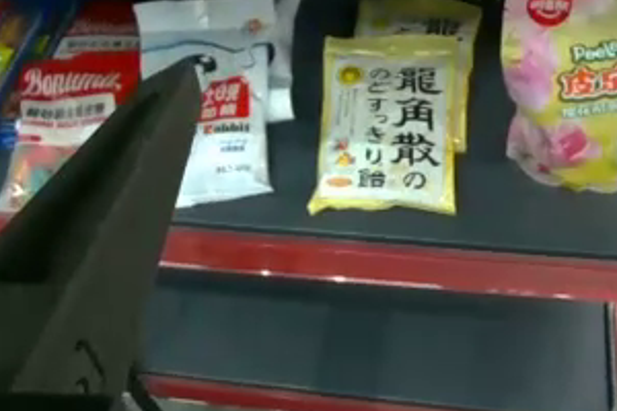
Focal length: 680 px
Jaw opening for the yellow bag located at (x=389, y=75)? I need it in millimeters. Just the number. 120
